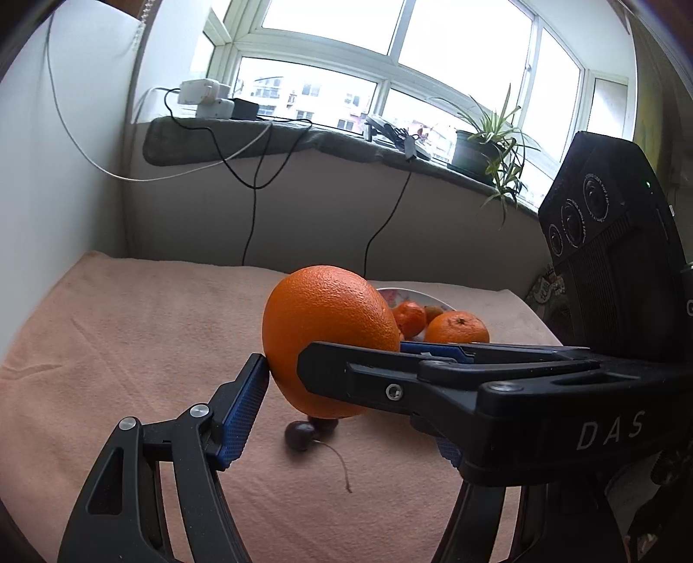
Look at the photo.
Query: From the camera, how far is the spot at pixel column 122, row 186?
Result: approx. 0.342 metres
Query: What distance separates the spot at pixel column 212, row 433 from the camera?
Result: approx. 0.065 metres
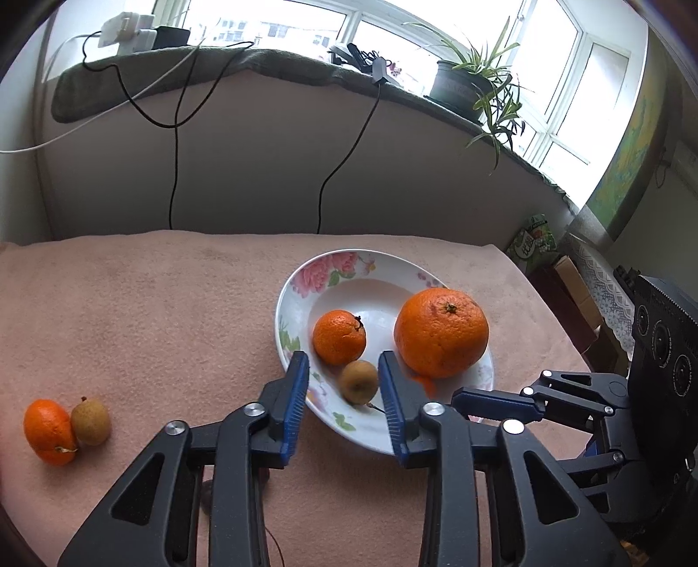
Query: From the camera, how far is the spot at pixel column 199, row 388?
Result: approx. 0.143 metres
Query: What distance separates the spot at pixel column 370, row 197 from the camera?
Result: approx. 0.450 metres
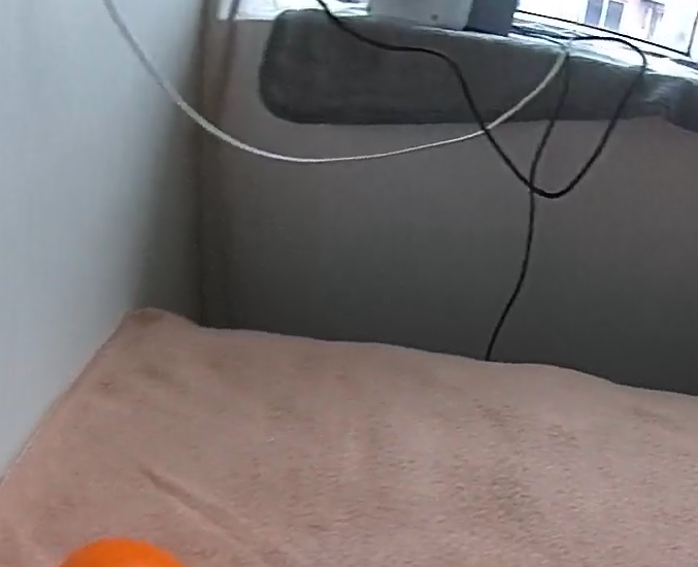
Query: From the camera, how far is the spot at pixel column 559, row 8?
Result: approx. 1.153 metres
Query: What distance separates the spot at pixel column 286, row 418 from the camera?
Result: approx. 0.332 metres
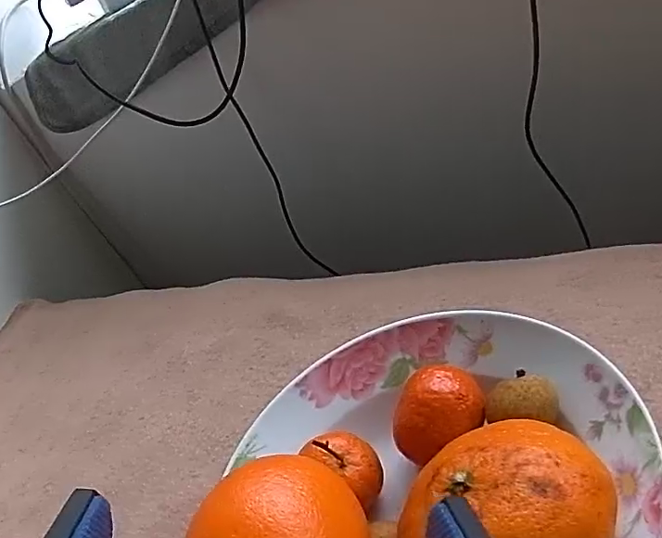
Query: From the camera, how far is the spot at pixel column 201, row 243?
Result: approx. 0.588 metres
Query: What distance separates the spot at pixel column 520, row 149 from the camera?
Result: approx. 0.401 metres
